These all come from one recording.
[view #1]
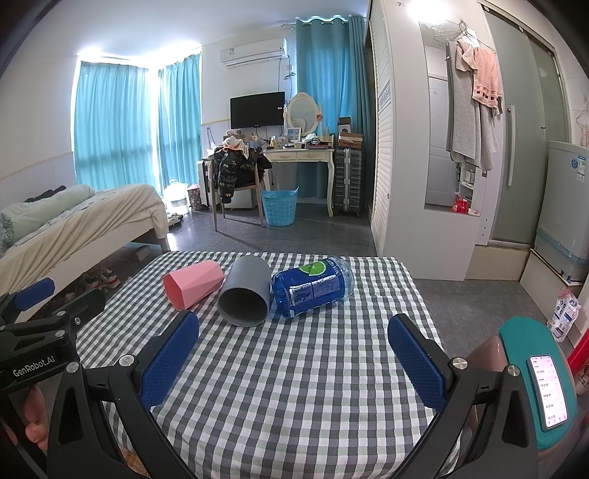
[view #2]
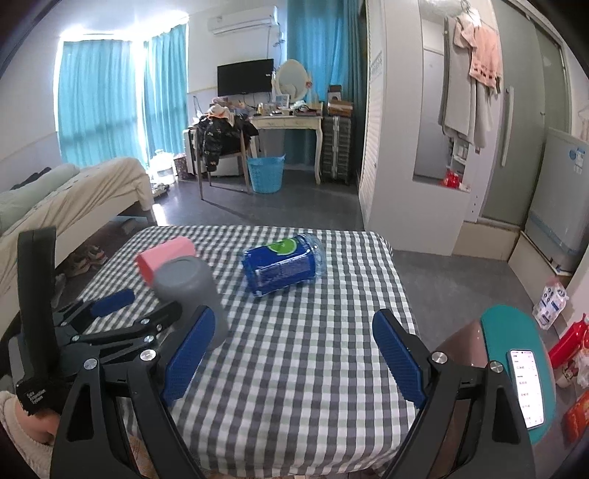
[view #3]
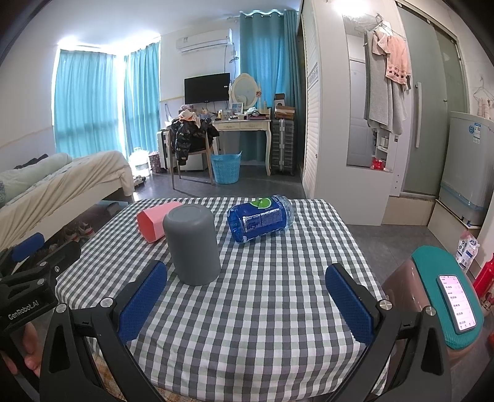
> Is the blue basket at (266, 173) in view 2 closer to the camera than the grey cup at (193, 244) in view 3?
no
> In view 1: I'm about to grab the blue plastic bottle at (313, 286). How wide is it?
6.3 cm
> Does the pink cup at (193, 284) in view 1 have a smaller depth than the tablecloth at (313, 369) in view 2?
no
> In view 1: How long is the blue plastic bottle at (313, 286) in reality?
12.1 cm
